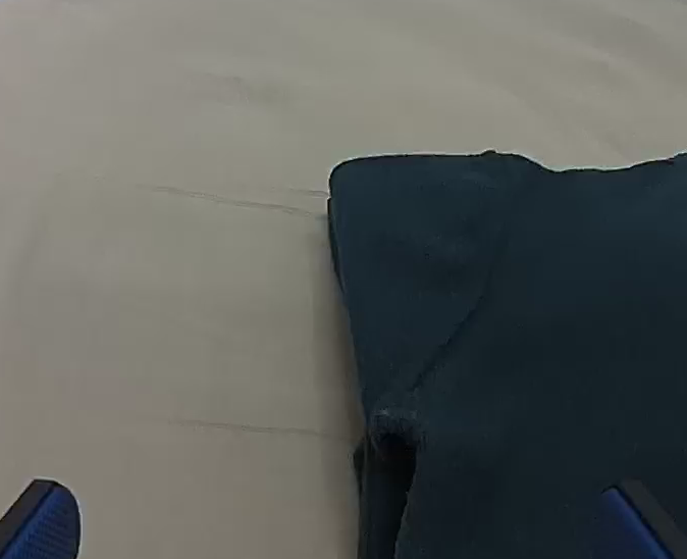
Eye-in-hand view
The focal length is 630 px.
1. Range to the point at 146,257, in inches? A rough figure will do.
Close to 12 inches.
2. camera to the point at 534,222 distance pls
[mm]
About 278 millimeters from the camera.
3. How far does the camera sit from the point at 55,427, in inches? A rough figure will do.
Depth: 9 inches.
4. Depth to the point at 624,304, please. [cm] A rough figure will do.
Looks like 24 centimeters.
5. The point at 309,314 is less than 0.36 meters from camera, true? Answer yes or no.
Yes
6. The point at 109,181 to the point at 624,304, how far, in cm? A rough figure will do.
Around 28 centimeters, point to point.
